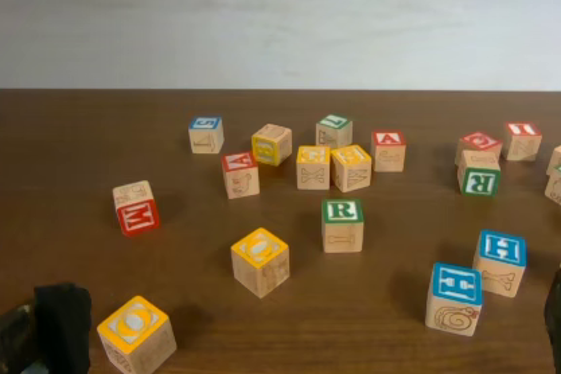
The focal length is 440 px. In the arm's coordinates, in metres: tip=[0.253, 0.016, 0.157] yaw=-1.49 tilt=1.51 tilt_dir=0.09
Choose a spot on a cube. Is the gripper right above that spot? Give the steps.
Cube: at (137, 341)
Where the gripper would land: below the image
Gap right in the image ≈ -0.094 m
Gap up in the image ≈ 0.091 m
Image right, in the arm's axes = (cos(yaw), sin(yaw)) = (cos(-1.49), sin(-1.49)) = (0.081, -0.997)
Image up, in the arm's axes = (-sin(yaw), cos(yaw)) = (0.997, 0.081)
Move = gap right · image right + gap up · image up = -0.094 · (0.081, -0.997) + 0.091 · (0.997, 0.081) = (0.083, 0.101) m
New position = tip + move = (0.253, 0.016) + (0.083, 0.101) = (0.336, 0.117) m
Distance to move = √(0.083² + 0.101²) = 0.131 m
Lined up (within 0.02 m)? 0.131 ≥ 0.02, so no
